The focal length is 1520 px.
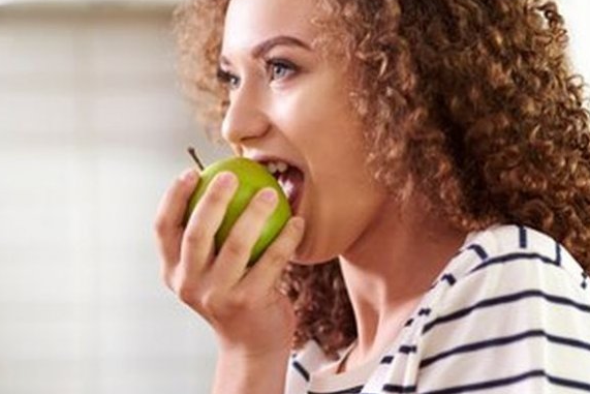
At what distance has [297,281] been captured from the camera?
1227 millimetres

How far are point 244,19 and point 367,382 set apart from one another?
253 millimetres

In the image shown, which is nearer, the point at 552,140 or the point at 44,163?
the point at 552,140

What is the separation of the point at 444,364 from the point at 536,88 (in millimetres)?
226

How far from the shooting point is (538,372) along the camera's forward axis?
85 cm

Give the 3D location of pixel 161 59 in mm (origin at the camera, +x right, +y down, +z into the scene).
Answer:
(-261, -269, 3015)

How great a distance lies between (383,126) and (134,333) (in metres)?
2.08

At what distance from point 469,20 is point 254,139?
166 mm

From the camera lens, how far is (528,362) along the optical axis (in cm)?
85

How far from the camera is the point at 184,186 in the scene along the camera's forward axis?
3.45 feet

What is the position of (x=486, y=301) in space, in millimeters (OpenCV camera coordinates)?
(112, 61, 884)

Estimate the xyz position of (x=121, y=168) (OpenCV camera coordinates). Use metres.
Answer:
(-0.34, -0.06, 3.00)

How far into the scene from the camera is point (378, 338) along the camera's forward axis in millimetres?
1039

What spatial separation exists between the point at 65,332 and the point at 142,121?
17.2 inches

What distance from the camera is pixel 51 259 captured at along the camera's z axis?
9.83ft

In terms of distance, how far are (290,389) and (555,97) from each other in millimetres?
284

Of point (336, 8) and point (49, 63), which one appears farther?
point (49, 63)

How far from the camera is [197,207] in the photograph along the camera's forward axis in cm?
102

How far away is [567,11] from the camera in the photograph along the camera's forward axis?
2.68 meters

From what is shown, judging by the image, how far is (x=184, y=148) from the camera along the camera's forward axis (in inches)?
118

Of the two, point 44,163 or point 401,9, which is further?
point 44,163
